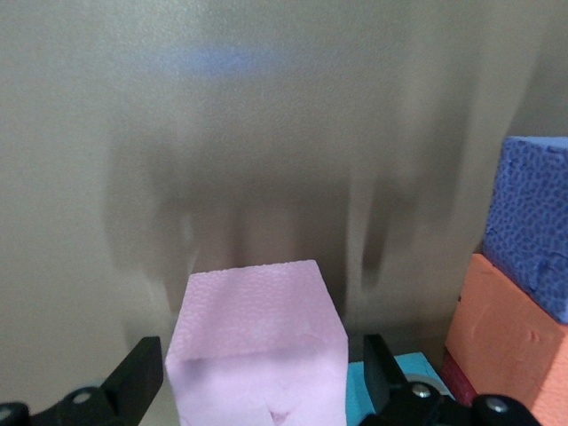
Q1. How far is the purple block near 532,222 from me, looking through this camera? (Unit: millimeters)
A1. about 141 mm

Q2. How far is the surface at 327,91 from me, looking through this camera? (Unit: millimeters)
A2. about 141 mm

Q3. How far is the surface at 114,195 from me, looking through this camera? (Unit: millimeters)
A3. about 146 mm

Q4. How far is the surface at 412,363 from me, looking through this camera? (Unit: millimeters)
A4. about 191 mm

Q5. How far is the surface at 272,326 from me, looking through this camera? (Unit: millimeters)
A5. about 119 mm

